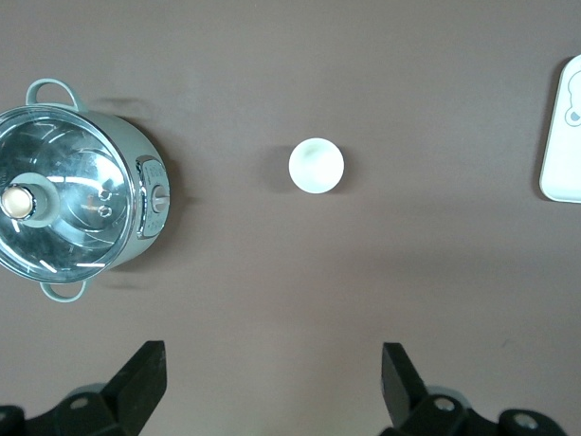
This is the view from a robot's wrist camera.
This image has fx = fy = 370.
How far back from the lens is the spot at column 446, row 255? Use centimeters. around 60.8 cm
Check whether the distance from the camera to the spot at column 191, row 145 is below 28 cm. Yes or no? no
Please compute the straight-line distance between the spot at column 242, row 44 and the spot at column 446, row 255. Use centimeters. around 47.7 cm
